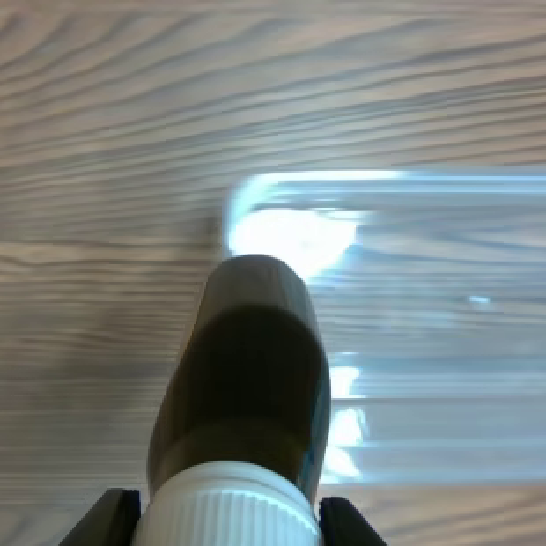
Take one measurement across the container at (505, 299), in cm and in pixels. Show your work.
True size ≈ 19.1 cm
Edge pixels: (505, 169), (505, 479)
Size in the image = 479 - 169 = 310 px
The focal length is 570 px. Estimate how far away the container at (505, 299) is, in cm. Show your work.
Distance from the camera = focal length * true size / size in the image = 570 * 19.1 / 310 = 35.1 cm
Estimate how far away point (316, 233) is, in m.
0.33
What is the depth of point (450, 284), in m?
0.34
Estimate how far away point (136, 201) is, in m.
0.32
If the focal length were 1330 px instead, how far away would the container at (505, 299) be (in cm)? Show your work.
Distance from the camera = focal length * true size / size in the image = 1330 * 19.1 / 310 = 81.9 cm
